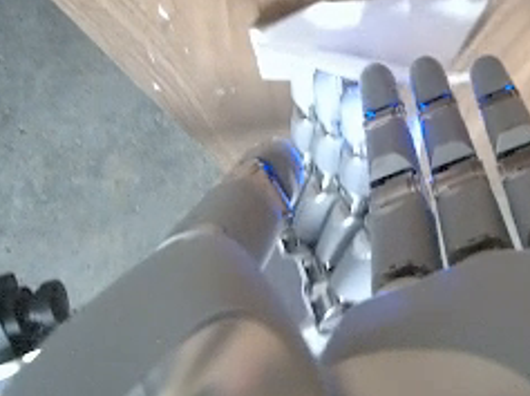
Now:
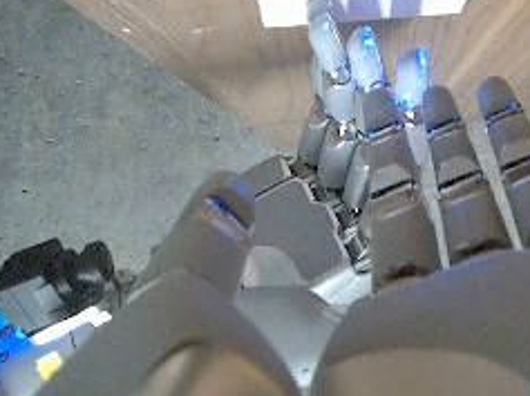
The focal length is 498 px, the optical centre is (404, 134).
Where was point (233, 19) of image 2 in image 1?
[254, 81]
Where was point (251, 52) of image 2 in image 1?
[265, 115]
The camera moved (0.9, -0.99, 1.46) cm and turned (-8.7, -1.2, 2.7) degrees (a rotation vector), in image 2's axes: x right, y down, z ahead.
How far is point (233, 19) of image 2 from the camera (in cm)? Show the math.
Same point in image 1: (254, 81)
Lens distortion: small, but non-square pixels can throw off triangulation
Depth by eye ≈ 25.2 cm
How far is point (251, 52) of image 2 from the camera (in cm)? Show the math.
Same point in image 1: (265, 115)
Lens distortion: small, but non-square pixels can throw off triangulation
Depth by eye ≈ 30.8 cm
